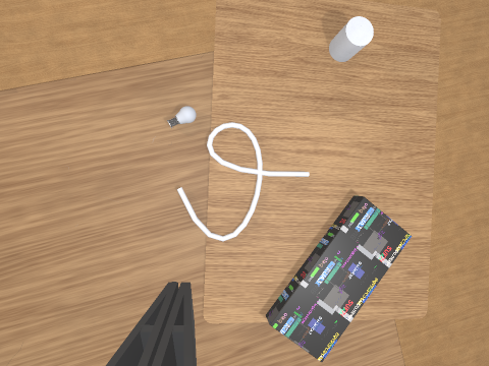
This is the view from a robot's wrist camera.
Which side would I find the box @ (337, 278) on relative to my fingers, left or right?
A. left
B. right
B
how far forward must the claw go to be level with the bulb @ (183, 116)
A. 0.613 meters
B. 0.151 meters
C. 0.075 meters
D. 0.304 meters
D
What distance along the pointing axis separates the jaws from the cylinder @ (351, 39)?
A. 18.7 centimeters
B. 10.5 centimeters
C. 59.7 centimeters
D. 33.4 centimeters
D
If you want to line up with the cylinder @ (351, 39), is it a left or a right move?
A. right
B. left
A
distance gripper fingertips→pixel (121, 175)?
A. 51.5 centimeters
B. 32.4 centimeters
B
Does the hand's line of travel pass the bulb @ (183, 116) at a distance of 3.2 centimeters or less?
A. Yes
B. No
B
